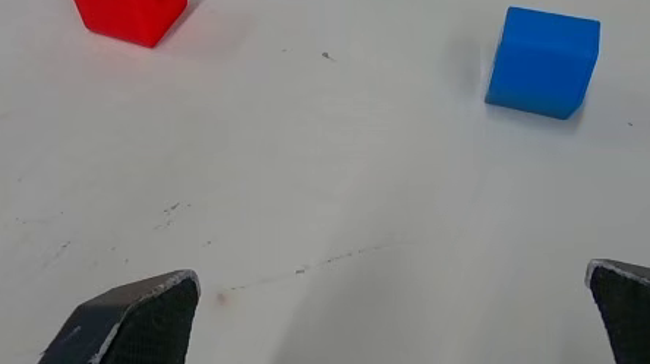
- What depth would a depth sensor at the camera report for the blue cube? Tell me briefly.
- Close to 17 cm.
- What's the grasp width for the blue cube? Tell me briefly.
- Close to 3 cm.
